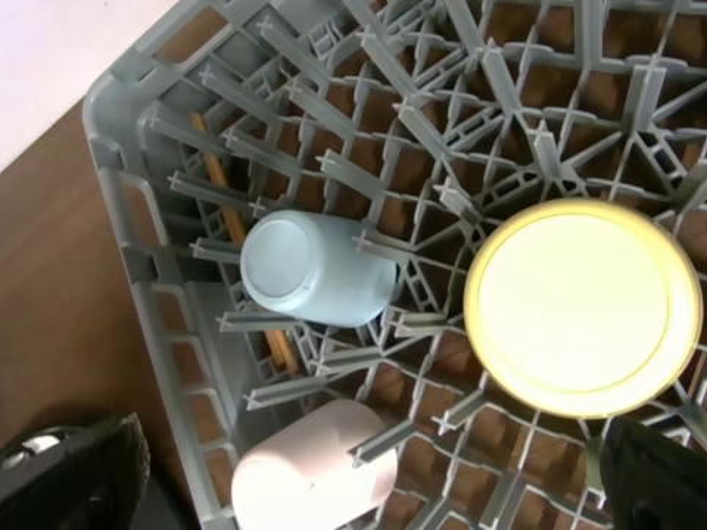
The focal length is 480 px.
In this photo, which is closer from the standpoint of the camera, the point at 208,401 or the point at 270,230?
the point at 270,230

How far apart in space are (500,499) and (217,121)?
0.373 metres

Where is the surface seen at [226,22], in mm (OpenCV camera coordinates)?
(-101, -192, 380)

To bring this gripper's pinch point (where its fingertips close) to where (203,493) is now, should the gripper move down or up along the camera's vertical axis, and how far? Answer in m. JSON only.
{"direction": "down", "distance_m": 0.105}

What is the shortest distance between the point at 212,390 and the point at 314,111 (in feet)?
0.680

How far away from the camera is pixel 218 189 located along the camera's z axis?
1.270ft

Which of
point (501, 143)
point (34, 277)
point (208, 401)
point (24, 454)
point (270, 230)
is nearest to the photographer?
point (270, 230)

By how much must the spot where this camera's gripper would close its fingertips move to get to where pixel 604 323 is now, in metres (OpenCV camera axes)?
(0.109, -0.008, 0.114)

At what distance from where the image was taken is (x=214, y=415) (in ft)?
1.152

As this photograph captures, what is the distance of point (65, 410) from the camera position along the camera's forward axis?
0.511 m

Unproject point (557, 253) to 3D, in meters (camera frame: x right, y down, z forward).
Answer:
(0.096, -0.005, 0.221)

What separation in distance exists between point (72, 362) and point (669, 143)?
56.6 centimetres

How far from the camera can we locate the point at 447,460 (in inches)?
12.78

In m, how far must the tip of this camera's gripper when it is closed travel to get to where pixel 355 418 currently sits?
0.227

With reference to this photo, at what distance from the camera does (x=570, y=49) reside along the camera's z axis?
0.309 metres

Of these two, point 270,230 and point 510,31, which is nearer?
point 270,230

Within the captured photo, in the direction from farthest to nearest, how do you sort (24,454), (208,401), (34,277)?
(34,277) → (24,454) → (208,401)

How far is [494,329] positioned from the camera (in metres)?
0.231

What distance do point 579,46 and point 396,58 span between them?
0.445ft

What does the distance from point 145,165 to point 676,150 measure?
38.1 cm

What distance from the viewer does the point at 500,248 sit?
0.233 metres

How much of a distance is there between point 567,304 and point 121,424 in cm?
19.1

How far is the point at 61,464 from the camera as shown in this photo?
0.238 feet

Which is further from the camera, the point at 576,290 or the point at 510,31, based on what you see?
the point at 510,31

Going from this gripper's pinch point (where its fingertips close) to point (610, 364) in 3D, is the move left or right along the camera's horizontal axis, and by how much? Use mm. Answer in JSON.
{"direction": "right", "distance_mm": 110}

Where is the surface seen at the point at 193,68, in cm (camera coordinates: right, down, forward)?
(-13.0, -16.0, 39.3)

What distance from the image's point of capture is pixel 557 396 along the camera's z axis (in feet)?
0.709
